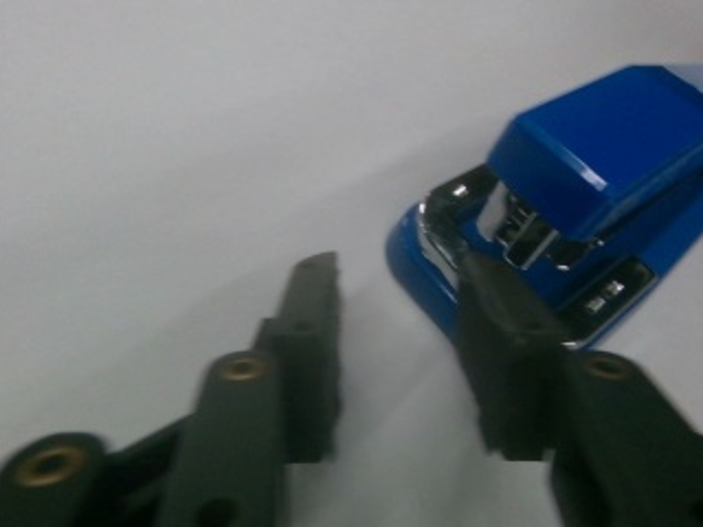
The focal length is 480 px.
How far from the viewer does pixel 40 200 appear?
0.120m

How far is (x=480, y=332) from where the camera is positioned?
0.081m

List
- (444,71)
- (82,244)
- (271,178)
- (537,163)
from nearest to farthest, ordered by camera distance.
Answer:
(537,163)
(82,244)
(271,178)
(444,71)

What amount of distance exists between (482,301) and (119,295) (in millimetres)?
81

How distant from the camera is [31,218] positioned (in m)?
0.117

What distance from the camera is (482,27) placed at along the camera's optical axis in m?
0.208

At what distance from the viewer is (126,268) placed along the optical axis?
114 millimetres

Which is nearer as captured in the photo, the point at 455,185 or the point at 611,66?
the point at 455,185

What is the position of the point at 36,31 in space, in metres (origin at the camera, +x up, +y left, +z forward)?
(0.076, 0.103, 0.155)

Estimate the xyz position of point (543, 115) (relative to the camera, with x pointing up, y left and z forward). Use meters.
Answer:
(0.027, -0.035, 0.085)

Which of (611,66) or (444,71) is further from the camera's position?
(611,66)

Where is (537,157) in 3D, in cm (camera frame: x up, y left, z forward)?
(1.9, -3.3, 8.4)

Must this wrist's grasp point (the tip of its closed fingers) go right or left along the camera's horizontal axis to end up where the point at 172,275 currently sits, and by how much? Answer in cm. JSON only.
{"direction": "left", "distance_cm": 5.3}

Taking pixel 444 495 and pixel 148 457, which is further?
pixel 444 495

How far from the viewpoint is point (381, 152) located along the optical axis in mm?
152

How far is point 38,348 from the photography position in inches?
3.95

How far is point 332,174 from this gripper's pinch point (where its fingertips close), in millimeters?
48

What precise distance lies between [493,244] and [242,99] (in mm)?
101

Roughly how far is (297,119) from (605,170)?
100 mm

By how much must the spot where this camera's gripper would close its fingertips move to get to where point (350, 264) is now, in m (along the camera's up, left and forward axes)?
(0.007, 0.010, 0.013)

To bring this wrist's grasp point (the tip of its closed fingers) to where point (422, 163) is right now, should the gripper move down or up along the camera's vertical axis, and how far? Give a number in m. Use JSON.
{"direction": "up", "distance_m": 0.040}

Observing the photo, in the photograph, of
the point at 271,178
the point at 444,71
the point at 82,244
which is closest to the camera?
the point at 82,244

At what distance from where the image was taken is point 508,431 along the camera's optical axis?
7.3 centimetres

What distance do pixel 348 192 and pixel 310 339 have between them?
76 millimetres

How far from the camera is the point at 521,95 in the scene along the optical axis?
0.185 m

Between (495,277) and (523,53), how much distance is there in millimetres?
156
